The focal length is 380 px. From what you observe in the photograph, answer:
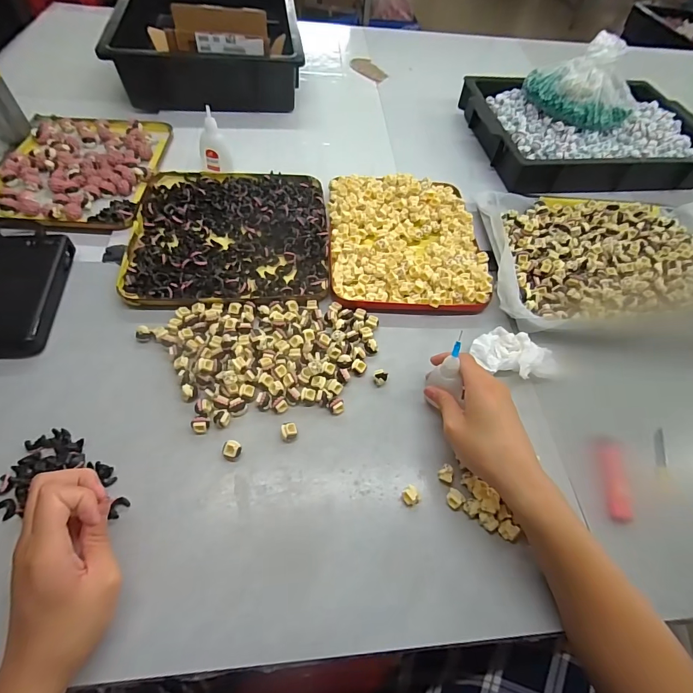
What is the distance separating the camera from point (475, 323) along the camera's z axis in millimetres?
480

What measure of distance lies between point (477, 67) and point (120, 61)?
71.5 centimetres

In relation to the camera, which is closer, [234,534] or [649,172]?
[234,534]

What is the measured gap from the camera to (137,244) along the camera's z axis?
0.477 meters

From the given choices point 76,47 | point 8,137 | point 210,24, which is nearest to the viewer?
point 8,137

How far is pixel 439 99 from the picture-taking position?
0.765m

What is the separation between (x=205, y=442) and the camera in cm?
36.0

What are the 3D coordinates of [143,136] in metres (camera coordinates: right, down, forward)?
(-0.318, -0.329, 0.600)

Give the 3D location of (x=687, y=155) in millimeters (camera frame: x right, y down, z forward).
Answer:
(582, -325, 642)

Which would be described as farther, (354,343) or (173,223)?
(173,223)

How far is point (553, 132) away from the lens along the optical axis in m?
0.638

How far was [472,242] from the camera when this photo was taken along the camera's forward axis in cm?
51.4

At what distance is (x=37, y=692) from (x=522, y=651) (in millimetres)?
366

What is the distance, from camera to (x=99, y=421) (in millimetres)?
362

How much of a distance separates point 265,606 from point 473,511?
187mm

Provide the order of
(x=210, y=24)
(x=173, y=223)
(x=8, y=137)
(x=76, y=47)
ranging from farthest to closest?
(x=76, y=47) → (x=210, y=24) → (x=8, y=137) → (x=173, y=223)

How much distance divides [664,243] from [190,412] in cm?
66.5

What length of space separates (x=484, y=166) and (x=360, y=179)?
0.243m

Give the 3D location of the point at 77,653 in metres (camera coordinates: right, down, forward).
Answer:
(-0.170, 0.194, 0.246)

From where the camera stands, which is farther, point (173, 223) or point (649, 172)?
point (649, 172)

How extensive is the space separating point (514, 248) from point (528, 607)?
41.6cm

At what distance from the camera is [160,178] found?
548 millimetres

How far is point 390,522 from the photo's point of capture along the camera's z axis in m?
0.337
